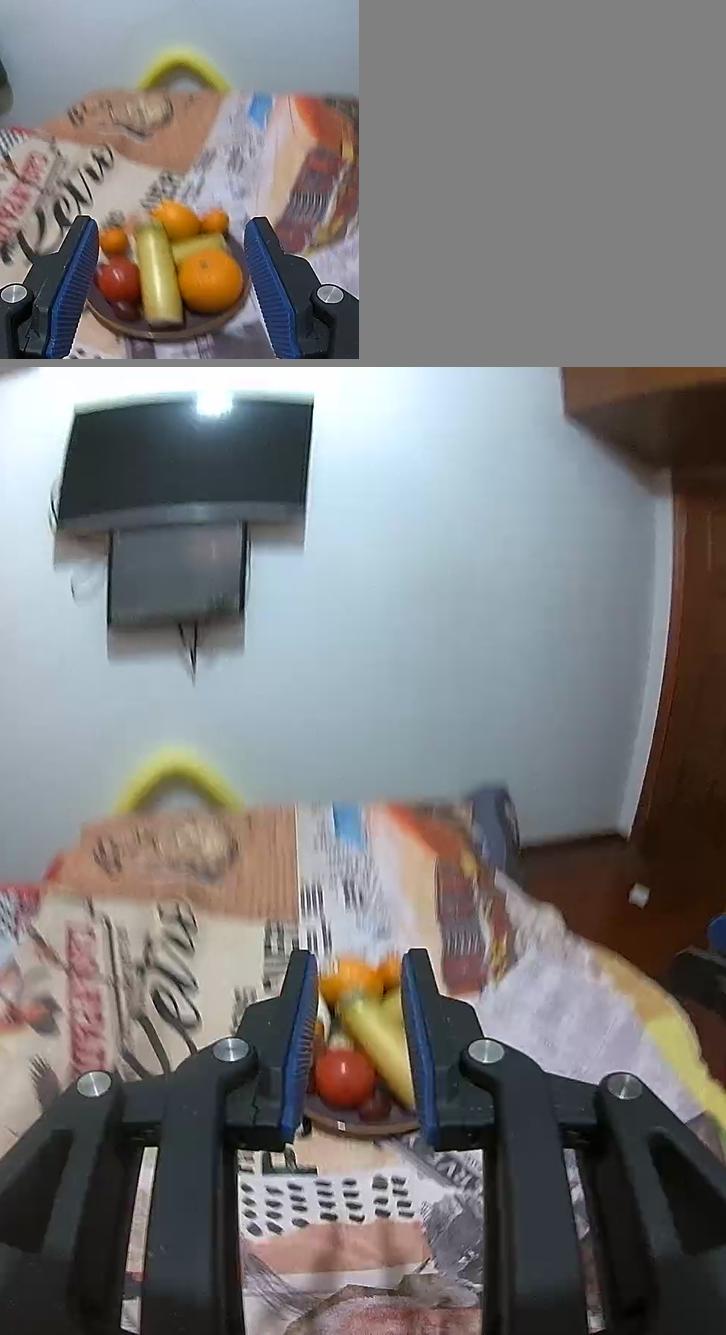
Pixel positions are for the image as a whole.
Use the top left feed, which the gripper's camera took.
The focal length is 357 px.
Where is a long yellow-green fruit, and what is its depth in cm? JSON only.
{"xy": [158, 278], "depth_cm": 33.0}
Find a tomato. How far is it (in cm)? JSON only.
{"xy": [118, 278], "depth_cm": 34.1}
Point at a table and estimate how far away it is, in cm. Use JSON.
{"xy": [294, 162], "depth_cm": 53.5}
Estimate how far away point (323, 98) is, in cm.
68.3
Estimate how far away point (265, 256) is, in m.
0.096
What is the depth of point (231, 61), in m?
1.425
